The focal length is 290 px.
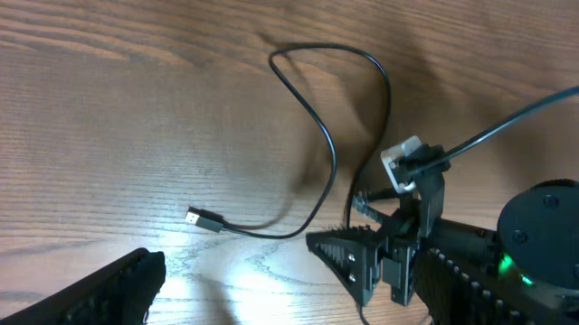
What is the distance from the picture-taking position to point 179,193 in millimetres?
312

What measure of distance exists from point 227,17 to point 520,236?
0.303 meters

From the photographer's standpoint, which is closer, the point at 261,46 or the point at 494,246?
the point at 494,246

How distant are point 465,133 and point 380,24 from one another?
0.618ft

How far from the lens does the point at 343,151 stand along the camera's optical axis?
35.4 centimetres

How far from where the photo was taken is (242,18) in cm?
30.2

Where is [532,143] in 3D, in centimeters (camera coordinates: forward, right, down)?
(43.3, 35.9, -3.0)

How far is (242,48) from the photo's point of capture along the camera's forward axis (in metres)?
0.306

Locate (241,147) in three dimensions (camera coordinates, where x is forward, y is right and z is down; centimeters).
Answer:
(32.2, -5.5, -1.7)

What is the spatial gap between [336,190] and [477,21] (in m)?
0.287

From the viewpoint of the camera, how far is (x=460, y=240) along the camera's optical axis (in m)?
0.234

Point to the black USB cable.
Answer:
(334, 157)

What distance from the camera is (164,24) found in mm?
284

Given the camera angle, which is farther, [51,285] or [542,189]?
[51,285]

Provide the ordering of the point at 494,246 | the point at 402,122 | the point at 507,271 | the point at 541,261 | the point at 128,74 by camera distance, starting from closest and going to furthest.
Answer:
the point at 541,261
the point at 507,271
the point at 494,246
the point at 128,74
the point at 402,122

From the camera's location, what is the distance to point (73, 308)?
0.197 ft

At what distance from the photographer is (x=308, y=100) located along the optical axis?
333mm

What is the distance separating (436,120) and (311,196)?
0.635ft
